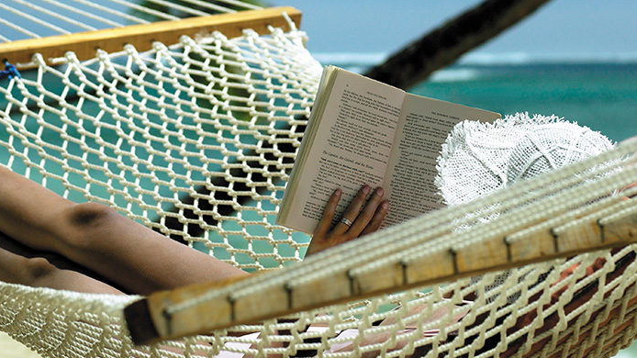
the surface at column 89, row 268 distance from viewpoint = 1046 mm
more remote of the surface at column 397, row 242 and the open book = the open book
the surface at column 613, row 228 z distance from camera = 702 mm
